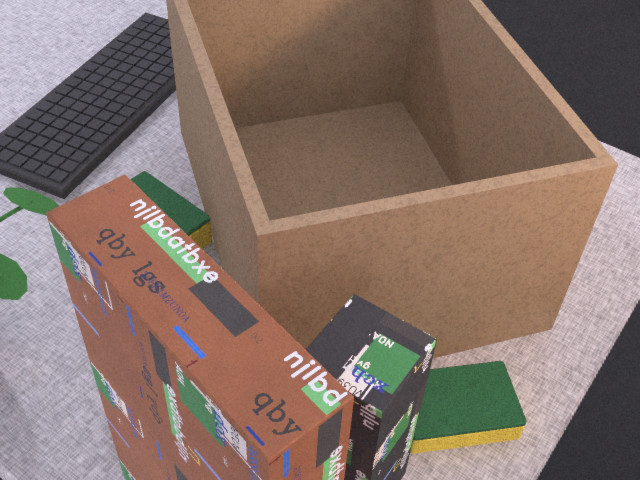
* **shallower of the sponge @ 468,408 and the point at 267,99:** the sponge @ 468,408
* **the point at 320,15 depth (from camera):** 92.9 cm
* **farther one between the box @ 190,353 and the keyboard @ 91,110:** the keyboard
* **far object the point at 110,224 vs the point at 48,193:** the point at 48,193
* **the point at 408,94 camera depth:** 102.9 cm
* **the point at 378,126 distance from viewpoint:** 102.1 cm
* **depth of the point at 454,322:** 74.9 cm
